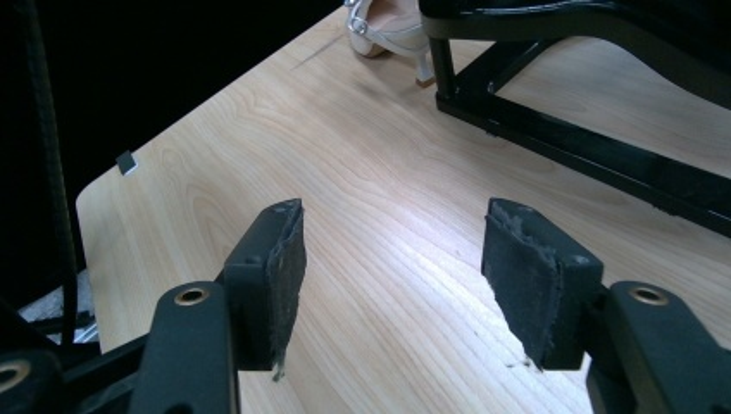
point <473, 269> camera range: 24.3 cm
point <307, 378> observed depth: 23.5 cm
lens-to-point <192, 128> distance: 47.5 cm
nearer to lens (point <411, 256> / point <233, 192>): Point <411, 256>
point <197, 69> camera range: 101.0 cm
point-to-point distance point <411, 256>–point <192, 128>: 35.5 cm
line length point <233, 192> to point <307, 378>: 20.5 cm
